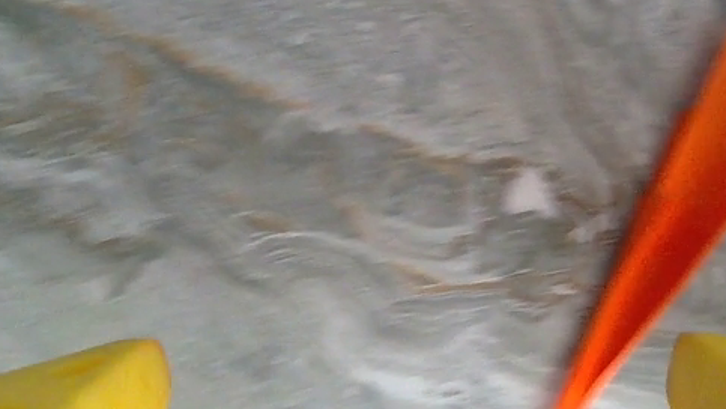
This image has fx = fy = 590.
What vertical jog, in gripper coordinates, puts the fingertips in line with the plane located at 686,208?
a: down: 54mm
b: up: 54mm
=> a: down: 54mm
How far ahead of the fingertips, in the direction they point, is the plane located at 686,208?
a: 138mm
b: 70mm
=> a: 138mm
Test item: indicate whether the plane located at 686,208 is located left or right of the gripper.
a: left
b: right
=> b: right
